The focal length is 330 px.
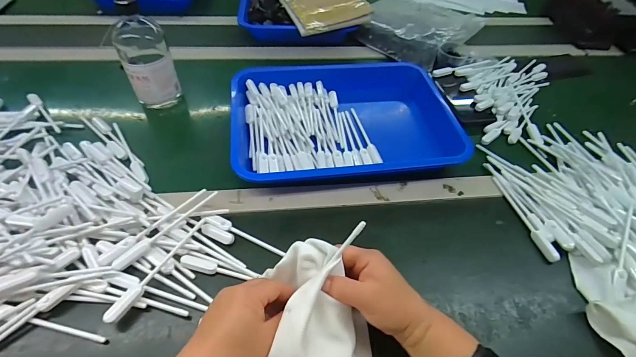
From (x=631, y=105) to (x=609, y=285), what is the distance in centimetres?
51.1

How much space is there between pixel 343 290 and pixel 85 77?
2.323 ft

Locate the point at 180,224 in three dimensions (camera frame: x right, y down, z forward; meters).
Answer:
(-0.176, 0.059, 0.416)

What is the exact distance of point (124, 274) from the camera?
1.230 feet

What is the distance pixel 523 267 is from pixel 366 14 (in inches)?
22.60

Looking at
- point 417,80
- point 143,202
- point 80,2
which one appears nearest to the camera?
point 143,202

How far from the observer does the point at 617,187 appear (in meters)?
0.471

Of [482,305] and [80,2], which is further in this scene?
[80,2]

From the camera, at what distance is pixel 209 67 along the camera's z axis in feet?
2.265

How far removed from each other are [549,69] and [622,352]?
0.614 metres

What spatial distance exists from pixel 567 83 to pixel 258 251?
0.738 m

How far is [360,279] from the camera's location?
31.9 centimetres

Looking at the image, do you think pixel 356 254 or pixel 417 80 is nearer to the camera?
pixel 356 254

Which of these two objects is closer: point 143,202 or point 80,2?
point 143,202

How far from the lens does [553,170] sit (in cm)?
52.4

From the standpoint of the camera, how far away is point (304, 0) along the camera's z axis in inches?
29.02

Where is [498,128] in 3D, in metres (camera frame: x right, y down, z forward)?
(0.325, -0.090, 0.586)

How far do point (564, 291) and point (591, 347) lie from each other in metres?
0.065

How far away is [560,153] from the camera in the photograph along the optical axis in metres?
0.543

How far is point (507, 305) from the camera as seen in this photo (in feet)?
1.281

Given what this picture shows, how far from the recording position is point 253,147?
0.511m

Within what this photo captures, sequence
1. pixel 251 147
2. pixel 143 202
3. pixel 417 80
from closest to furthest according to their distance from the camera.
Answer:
pixel 143 202, pixel 251 147, pixel 417 80

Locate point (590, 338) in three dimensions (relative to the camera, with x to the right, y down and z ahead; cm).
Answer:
(31.1, 18.2, 37.1)
